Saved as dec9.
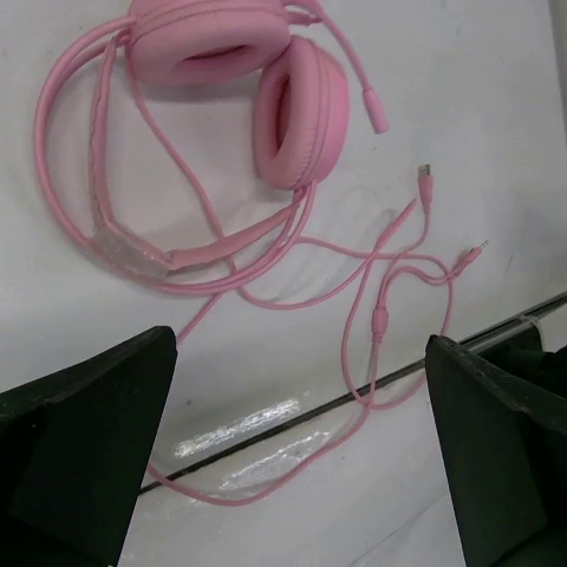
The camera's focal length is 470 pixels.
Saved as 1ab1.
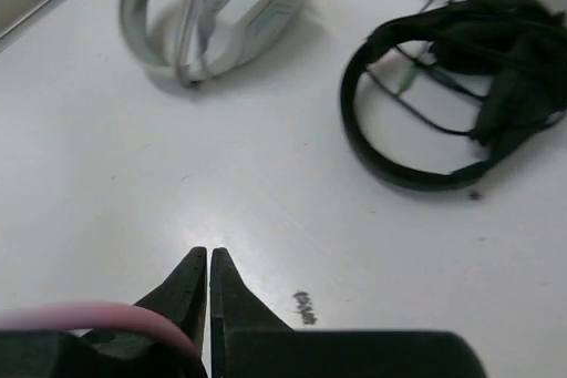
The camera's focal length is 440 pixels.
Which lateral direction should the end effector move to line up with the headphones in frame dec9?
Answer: left
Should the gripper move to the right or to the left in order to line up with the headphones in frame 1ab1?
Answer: right
